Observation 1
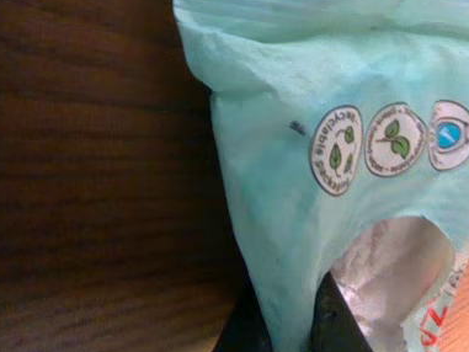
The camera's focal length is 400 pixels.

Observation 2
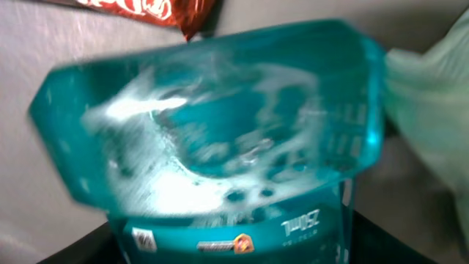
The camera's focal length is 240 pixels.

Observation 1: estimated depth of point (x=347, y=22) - 7.5 cm
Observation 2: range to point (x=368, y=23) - 9.6 cm
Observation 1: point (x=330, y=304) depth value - 7.4 cm
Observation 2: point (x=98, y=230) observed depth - 7.1 cm
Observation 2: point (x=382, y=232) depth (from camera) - 6.8 cm
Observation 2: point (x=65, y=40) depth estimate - 9.8 cm
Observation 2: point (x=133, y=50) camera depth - 9.9 cm
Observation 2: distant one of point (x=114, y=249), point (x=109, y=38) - point (x=109, y=38)
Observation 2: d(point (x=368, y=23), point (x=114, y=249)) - 12.3 cm
